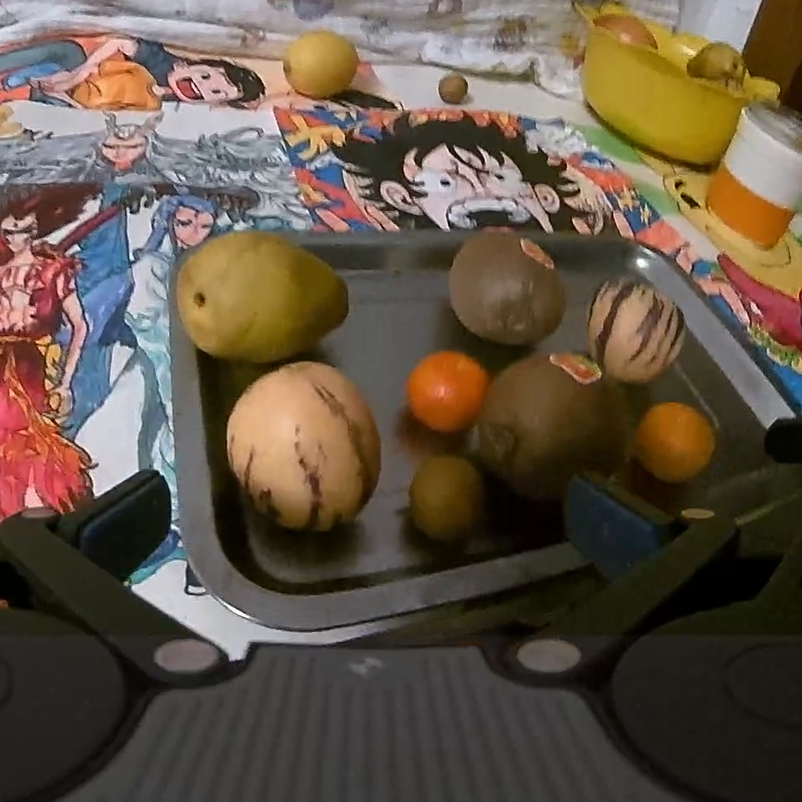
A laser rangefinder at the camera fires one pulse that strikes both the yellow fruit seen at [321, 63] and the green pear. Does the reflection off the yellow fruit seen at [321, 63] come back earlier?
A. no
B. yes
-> A. no
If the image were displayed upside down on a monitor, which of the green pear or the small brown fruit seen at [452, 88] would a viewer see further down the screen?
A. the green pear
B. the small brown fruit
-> B. the small brown fruit
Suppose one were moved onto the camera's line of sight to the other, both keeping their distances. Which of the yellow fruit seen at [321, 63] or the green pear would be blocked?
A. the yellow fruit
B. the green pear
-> A. the yellow fruit
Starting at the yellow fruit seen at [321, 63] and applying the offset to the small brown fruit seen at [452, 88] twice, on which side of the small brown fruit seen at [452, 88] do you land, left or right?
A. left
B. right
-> B. right
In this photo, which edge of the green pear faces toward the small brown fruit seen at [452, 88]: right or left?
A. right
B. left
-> A. right
